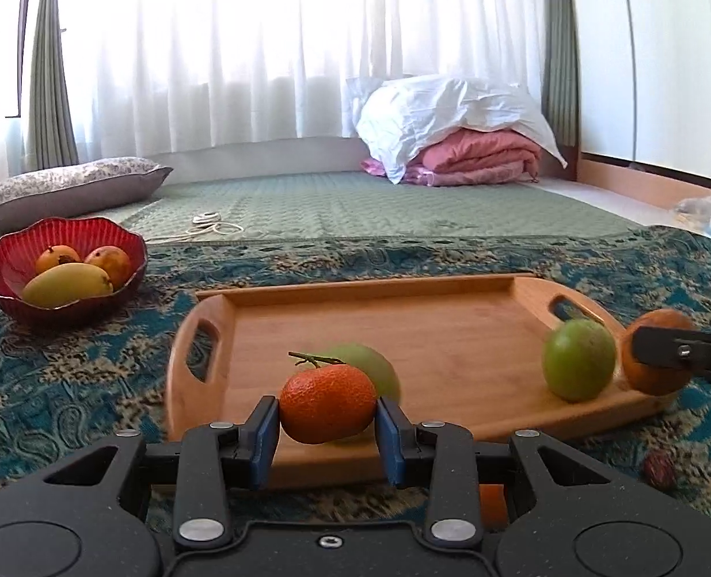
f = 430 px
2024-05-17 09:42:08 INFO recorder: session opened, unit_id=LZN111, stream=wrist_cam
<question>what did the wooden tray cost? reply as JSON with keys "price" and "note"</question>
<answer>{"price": null, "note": "can't tell the price from the photo"}</answer>
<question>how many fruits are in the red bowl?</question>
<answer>three</answer>
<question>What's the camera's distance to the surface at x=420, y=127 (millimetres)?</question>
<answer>Roughly 1372 mm.</answer>
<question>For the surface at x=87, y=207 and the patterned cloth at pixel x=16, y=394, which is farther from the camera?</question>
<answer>The surface at x=87, y=207.</answer>
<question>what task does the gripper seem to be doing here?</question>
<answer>picking and placing fruit</answer>
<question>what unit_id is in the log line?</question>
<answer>LZN111</answer>
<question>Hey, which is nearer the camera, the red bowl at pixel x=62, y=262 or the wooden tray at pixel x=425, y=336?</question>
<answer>The wooden tray.</answer>
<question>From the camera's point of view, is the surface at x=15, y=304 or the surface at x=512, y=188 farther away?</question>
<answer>The surface at x=512, y=188.</answer>
